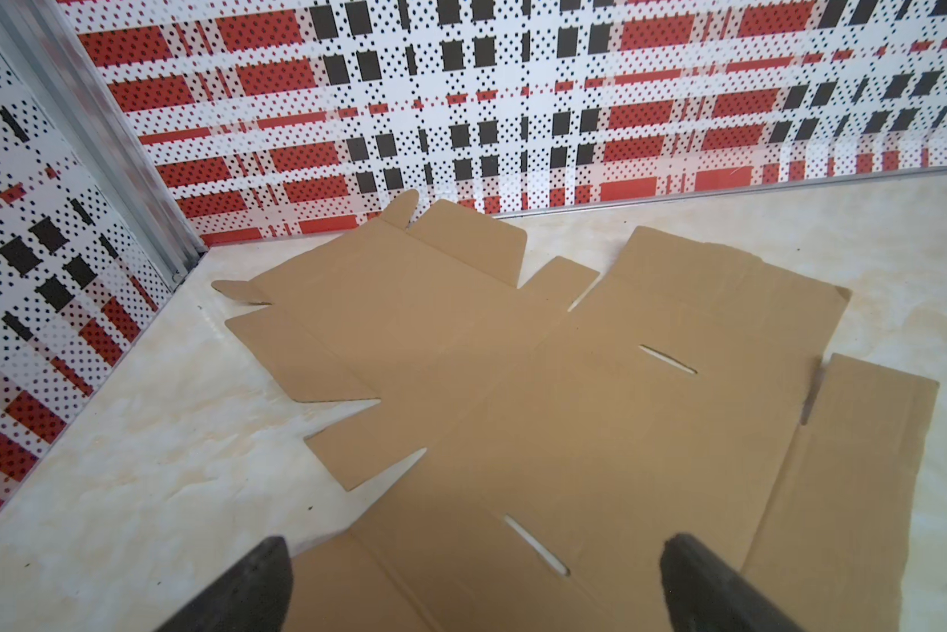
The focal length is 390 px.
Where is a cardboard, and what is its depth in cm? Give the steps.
Position in the image: (608, 427)
Edges: (308, 439), (924, 436)
Size in pixels = sqrt((924 - 308)^2 + (439 - 436)^2) = 616 px
True size: about 34.7 cm
Distance from the camera = focal length * true size / size in pixels = 390 * 34.7 / 616 = 22.0 cm
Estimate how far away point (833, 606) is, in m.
0.161
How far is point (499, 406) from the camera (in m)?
0.245
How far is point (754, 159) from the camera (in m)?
0.459
